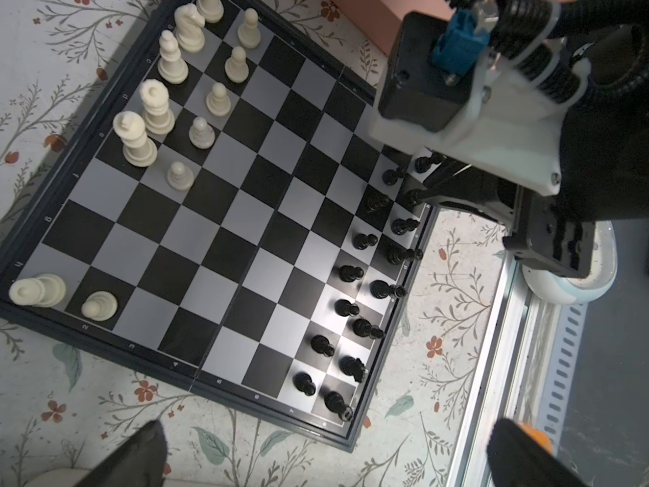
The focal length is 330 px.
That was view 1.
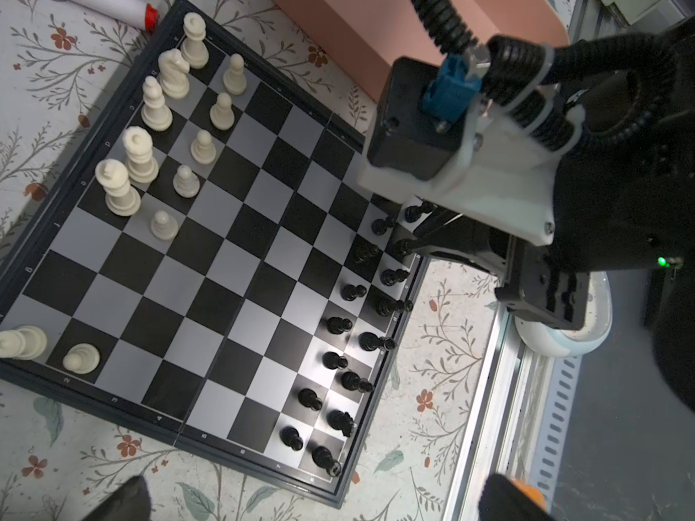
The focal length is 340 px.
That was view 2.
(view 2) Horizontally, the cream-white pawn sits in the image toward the left.
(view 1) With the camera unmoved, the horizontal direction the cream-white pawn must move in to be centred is right.
